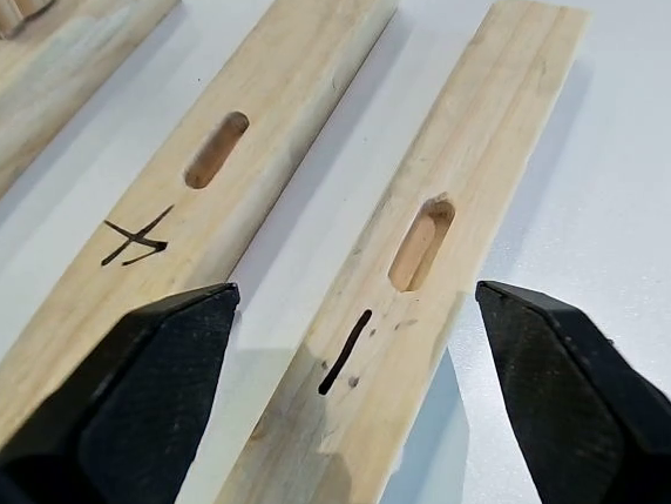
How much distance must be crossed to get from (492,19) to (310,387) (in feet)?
0.54

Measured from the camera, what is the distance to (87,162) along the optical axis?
17.6 centimetres

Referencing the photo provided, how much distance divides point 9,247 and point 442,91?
0.20 m

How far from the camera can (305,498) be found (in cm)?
9.0

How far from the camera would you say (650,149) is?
5.79 inches

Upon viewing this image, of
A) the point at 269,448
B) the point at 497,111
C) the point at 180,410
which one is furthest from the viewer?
the point at 497,111

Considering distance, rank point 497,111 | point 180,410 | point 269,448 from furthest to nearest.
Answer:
1. point 497,111
2. point 269,448
3. point 180,410

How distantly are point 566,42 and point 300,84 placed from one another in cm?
10.7

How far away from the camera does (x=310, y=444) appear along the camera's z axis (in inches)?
3.76

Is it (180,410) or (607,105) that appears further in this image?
(607,105)

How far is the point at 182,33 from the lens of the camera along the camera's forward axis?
0.20 meters

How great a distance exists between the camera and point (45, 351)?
0.12 metres

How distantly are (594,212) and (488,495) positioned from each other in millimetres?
112

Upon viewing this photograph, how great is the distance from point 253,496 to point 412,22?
0.699 feet

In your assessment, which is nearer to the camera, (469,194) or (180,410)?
(180,410)

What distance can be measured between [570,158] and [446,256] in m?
0.08

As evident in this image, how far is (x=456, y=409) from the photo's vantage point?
114 mm

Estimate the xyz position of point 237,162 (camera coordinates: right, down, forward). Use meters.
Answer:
(-0.037, -0.034, 0.139)

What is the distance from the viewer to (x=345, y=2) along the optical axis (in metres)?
0.17

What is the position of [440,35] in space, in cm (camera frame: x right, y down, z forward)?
(5.2, -10.6, 18.1)

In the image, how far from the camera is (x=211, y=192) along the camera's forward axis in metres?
0.13

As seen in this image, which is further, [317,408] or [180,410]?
[317,408]

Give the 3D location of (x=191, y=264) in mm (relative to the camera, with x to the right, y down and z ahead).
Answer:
(-49, 5, 122)
